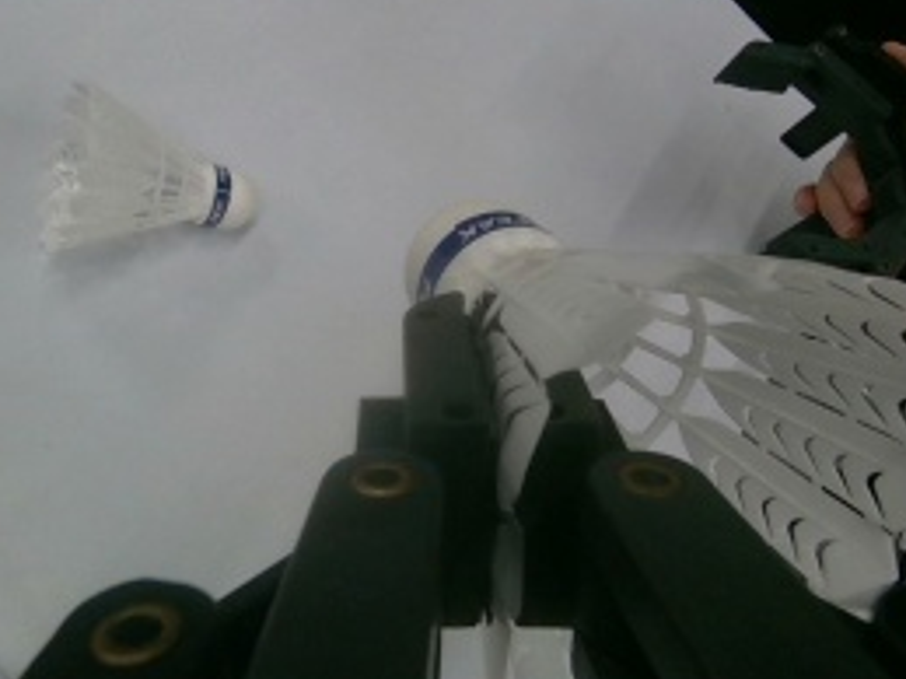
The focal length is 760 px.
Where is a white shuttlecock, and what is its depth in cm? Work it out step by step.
Pixel: (138, 183)
Endpoints: (54, 168), (222, 168)
Span in the image = 222 - 54 = 168 px
Actual span: about 6.6 cm
Distance from the camera = focal length * actual span / span in the image = 760 * 6.6 / 168 = 29.9 cm
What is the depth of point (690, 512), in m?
0.067
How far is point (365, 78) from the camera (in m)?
0.378
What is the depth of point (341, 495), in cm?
7.1
